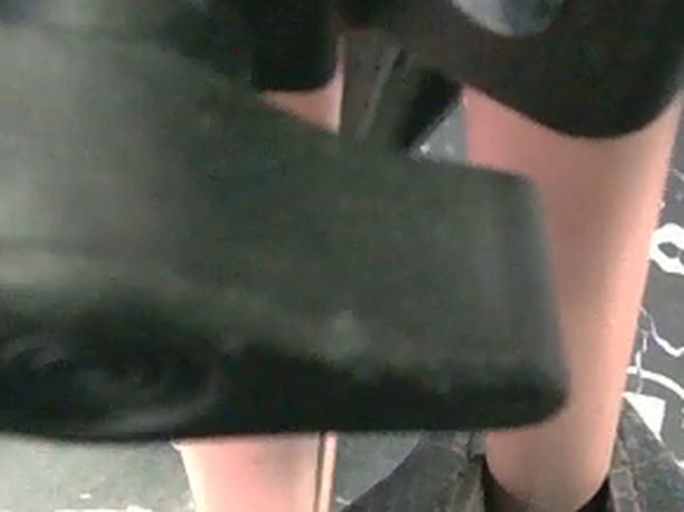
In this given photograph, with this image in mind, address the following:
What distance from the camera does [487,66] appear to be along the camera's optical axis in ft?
0.223

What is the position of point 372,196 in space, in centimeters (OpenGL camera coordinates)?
(0.2, 0.3, -5.7)

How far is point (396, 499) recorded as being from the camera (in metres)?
0.100

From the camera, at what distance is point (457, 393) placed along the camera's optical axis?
56 millimetres

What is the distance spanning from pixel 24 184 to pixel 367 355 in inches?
0.70

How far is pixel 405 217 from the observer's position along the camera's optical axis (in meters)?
0.057

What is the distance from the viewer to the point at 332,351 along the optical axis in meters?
0.053

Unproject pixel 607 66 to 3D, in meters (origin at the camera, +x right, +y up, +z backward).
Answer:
(0.017, 0.012, -0.064)

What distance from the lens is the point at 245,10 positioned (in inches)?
2.56

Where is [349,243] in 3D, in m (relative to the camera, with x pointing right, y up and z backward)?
(0.001, 0.001, -0.055)

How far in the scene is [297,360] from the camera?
0.174 ft

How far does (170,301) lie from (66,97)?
0.035 ft

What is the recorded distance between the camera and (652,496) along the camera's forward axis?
9.6 cm

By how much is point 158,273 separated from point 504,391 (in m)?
0.019

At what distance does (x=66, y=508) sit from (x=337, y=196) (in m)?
0.304

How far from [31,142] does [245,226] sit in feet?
0.034

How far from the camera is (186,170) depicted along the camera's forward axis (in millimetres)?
53
